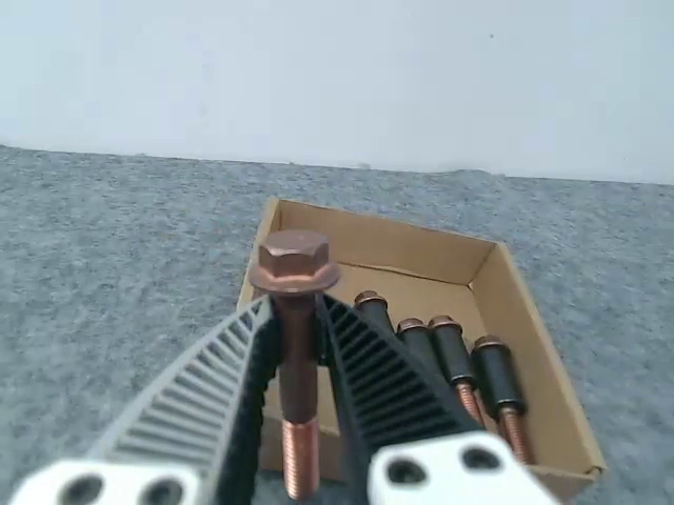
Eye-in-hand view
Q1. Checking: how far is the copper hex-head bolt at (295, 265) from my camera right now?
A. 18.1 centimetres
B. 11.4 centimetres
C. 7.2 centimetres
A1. B

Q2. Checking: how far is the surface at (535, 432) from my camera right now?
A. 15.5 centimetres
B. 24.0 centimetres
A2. B

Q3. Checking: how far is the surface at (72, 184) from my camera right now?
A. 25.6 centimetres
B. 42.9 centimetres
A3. B

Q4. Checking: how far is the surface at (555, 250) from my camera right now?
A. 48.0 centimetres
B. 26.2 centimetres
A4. A

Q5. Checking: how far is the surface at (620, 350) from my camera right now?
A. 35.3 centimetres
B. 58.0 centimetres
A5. A

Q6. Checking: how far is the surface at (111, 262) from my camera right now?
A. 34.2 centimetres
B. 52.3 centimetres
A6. A

